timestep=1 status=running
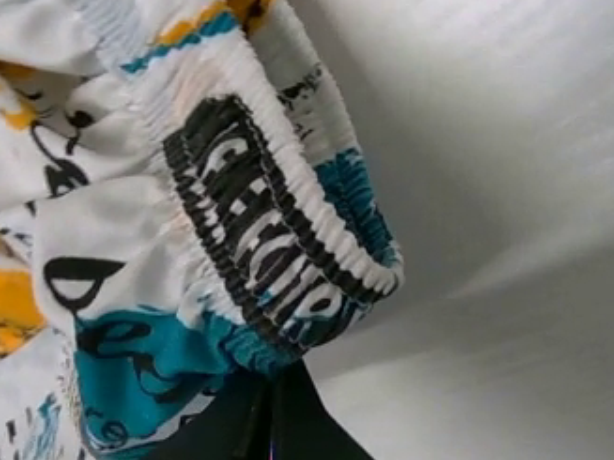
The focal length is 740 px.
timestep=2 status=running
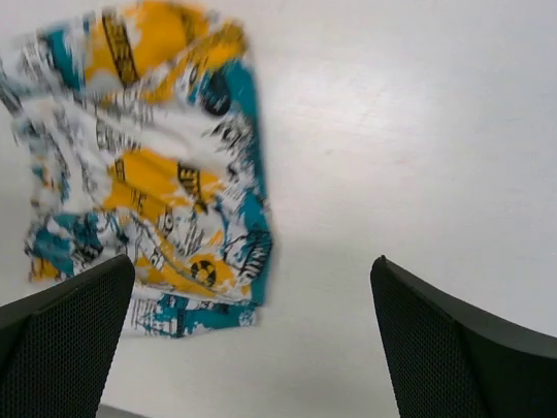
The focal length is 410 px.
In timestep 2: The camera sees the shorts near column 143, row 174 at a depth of 0.392 m.
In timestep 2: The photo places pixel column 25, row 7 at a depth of 0.433 m.
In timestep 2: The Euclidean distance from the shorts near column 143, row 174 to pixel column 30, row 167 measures 0.142 m.
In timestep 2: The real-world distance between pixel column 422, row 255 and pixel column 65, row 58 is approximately 0.403 m.
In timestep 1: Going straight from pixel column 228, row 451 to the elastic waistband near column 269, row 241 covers 0.048 m.
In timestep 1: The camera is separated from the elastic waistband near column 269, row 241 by 0.131 m.
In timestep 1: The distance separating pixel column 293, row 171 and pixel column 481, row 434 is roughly 0.093 m.
